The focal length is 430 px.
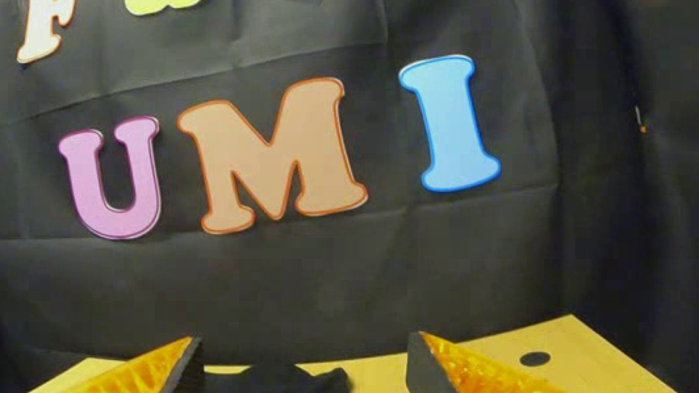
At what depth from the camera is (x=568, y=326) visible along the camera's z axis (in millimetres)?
786

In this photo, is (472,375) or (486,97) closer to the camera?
(472,375)

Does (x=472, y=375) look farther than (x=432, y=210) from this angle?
No

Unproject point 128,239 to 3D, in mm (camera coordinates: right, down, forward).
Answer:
(-465, 107, 830)

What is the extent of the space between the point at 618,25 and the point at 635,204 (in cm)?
50.2

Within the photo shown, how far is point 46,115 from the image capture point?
0.843 m

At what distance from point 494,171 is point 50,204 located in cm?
98.8

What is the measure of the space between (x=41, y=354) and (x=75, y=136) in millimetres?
641

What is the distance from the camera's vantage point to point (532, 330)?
0.807 m

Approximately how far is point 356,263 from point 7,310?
0.909 meters

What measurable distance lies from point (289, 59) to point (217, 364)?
0.740 meters

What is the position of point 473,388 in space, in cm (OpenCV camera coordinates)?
(3.7, 6.2, 11.0)

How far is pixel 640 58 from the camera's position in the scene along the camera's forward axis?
0.842 m

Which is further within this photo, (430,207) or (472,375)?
(430,207)

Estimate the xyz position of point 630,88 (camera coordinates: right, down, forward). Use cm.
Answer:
(70.4, -28.8, 88.0)

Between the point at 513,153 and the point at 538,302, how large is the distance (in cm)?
36.5

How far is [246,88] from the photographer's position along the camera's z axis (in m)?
0.828

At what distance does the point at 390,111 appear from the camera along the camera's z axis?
83.8cm

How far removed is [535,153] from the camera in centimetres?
84.5

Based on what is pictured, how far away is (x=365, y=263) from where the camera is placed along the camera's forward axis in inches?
33.00

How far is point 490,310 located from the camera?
0.843m
